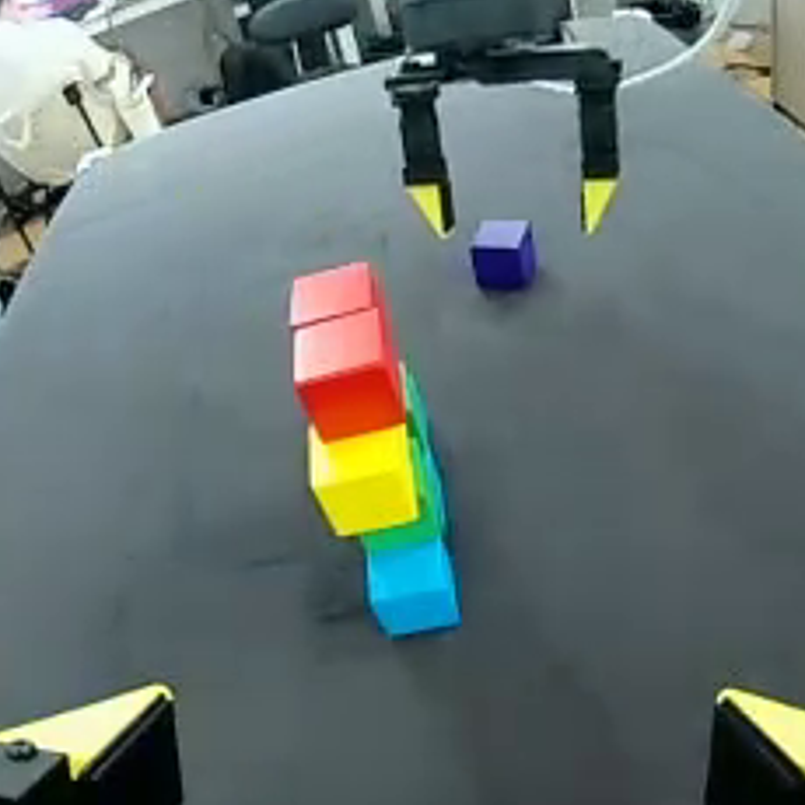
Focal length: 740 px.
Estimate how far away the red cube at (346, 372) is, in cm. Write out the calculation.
Real size: about 4.1 cm
Endpoints: (331, 318), (363, 433)
Size in pixels = sqrt((363 - 331)^2 + (433 - 318)^2) = 119 px
Depth = focal length * real size / size in pixels = 740 * 4.1 / 119 = 25.5 cm
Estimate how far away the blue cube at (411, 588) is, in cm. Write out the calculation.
Real size: about 3.4 cm
Endpoints: (368, 596), (454, 582)
Size in pixels = sqrt((454 - 368)^2 + (596 - 582)^2) = 87 px
Depth = focal length * real size / size in pixels = 740 * 3.4 / 87 = 28.9 cm
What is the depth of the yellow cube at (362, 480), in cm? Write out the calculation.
Real size: about 3.4 cm
Endpoints: (313, 484), (415, 476)
Size in pixels = sqrt((415 - 313)^2 + (484 - 476)^2) = 102 px
Depth = focal length * real size / size in pixels = 740 * 3.4 / 102 = 24.7 cm
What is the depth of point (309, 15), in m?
1.822
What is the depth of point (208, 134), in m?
0.731
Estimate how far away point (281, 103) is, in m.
0.743
